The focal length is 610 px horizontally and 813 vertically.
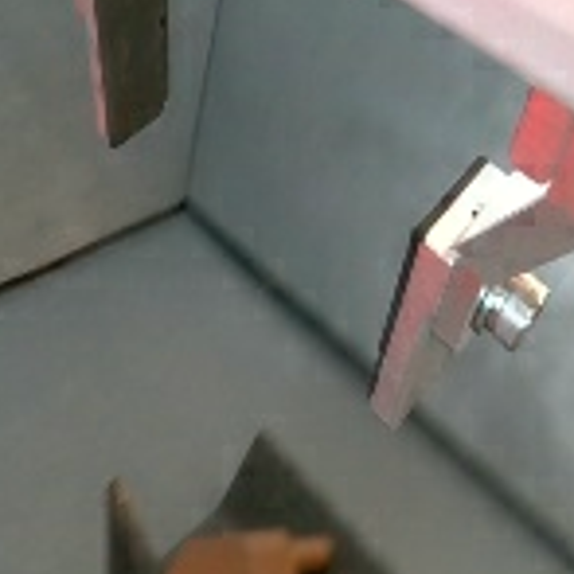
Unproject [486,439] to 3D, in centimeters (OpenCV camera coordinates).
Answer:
(12.5, 7.3, 39.8)

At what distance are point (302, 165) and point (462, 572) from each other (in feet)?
0.845

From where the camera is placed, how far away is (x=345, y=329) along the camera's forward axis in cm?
44.9

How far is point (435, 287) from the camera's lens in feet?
0.348

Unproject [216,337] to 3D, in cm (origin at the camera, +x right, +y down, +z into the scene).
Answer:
(-5.1, 2.8, 43.8)

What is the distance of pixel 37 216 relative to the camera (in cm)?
43.7

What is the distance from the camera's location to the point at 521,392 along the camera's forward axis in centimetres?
40.0

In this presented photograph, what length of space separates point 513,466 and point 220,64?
1.138 ft

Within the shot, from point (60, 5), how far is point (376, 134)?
0.833 ft

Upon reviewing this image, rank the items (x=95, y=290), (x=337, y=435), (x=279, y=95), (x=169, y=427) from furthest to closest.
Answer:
(x=279, y=95) → (x=95, y=290) → (x=337, y=435) → (x=169, y=427)

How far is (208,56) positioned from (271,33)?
0.060 m

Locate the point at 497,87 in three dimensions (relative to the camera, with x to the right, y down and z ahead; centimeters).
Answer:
(14.7, -10.4, 46.2)

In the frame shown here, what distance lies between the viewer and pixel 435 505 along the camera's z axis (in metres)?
0.379

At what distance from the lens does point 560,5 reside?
69 millimetres

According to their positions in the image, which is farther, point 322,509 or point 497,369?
point 497,369

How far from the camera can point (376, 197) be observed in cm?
46.9

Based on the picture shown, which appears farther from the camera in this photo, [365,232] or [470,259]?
[365,232]

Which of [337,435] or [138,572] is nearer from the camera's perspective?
[138,572]

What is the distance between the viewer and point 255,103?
0.530m

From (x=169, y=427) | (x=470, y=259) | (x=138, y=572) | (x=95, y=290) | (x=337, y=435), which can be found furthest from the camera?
(x=95, y=290)

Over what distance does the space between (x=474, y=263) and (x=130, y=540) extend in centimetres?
18.6

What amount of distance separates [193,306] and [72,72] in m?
0.168

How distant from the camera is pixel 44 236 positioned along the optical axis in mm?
440
